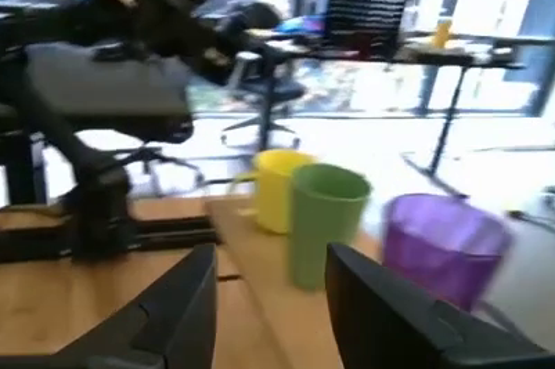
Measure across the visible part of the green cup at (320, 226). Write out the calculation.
True size ≈ 6.6 cm
Edge pixels: (291, 224), (356, 229)
Size in the image = √((356 − 291)² + (229 − 224)²) = 65 px
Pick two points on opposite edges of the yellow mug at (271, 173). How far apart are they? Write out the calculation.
True size ≈ 9.8 cm
Edge pixels: (256, 215), (281, 149)
Size in the image = √((281 − 256)² + (215 − 149)²) = 71 px
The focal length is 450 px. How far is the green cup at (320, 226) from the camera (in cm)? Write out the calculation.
Distance from the camera = focal length × true size ÷ size in the image = 450 × 6.6 ÷ 65 = 45.7 cm
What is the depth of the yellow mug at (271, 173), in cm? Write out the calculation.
Distance from the camera = focal length × true size ÷ size in the image = 450 × 9.8 ÷ 71 = 62.1 cm
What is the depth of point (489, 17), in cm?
448.3
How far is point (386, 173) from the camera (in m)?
3.51
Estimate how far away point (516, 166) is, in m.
3.97
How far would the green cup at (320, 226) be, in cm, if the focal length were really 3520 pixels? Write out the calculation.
Distance from the camera = focal length × true size ÷ size in the image = 3520 × 6.6 ÷ 65 = 357.4 cm
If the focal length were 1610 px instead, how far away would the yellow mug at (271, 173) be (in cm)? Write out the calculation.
Distance from the camera = focal length × true size ÷ size in the image = 1610 × 9.8 ÷ 71 = 222.2 cm
